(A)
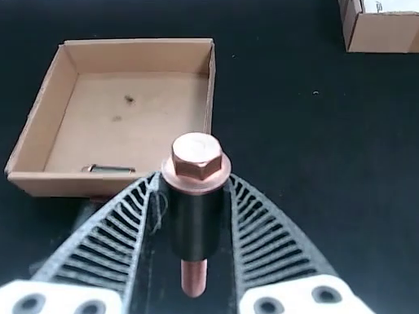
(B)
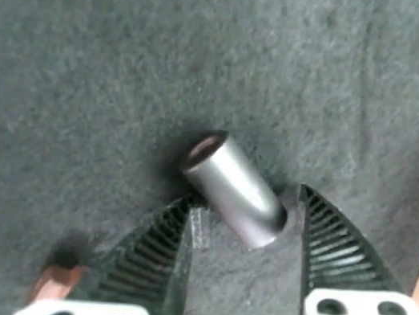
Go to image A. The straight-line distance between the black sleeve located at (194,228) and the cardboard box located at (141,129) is two hundred fifty-two millimetres.
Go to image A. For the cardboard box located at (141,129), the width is one hundred sixty-five millimetres.
